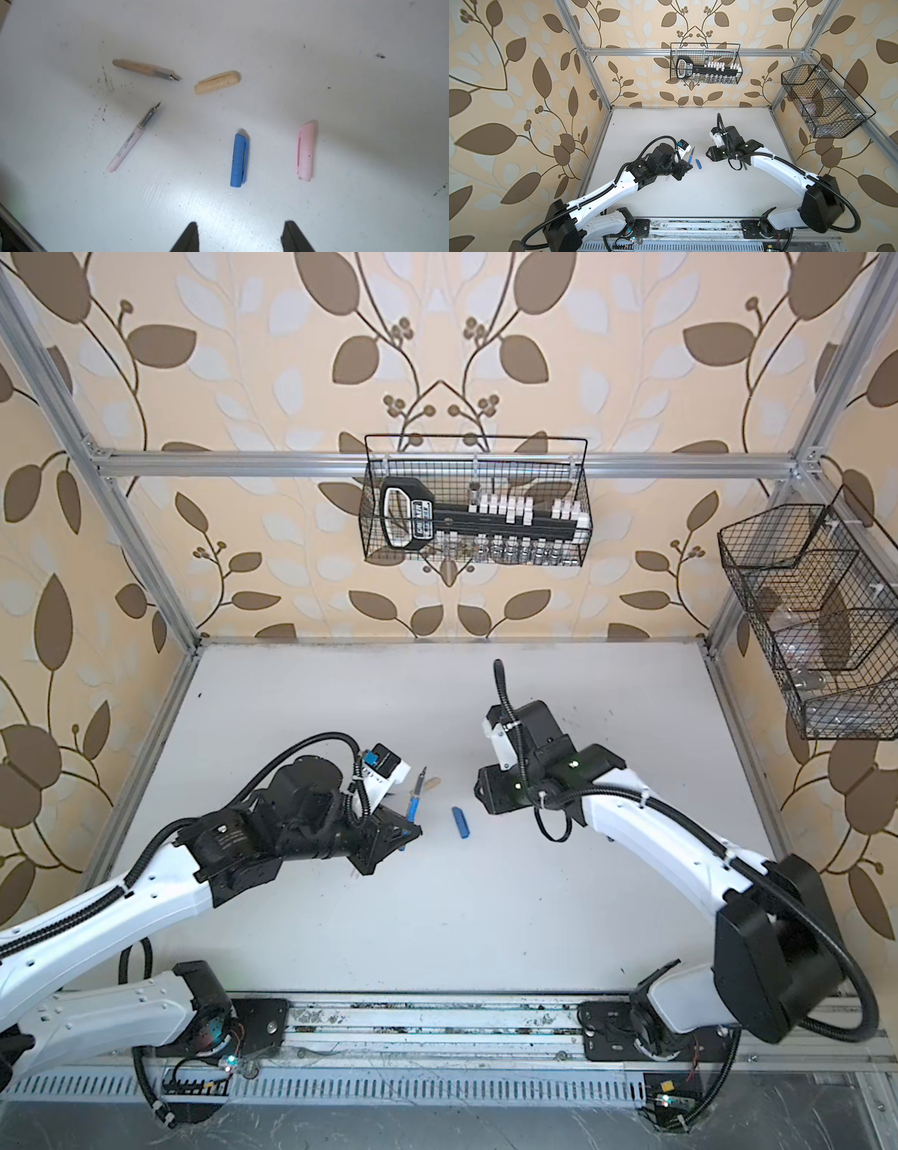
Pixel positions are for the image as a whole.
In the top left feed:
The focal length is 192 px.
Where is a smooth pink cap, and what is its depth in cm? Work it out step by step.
Pixel: (306, 151)
Opposite edges: (304, 179), (308, 122)
Apparent span = √((308 − 304)² + (179 − 122)²) = 57 px
True span ≈ 5.8 cm
Distance from the camera = focal length × true span / apparent span = 192 × 5.8 / 57 = 19.5 cm
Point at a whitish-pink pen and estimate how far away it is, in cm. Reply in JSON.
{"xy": [132, 142], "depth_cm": 27.4}
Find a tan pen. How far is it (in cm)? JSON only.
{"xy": [144, 70], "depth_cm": 27.7}
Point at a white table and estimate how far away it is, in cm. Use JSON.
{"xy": [346, 45], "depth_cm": 21.4}
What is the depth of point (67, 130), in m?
0.318
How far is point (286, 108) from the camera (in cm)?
22.5
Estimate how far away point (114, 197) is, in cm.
27.9
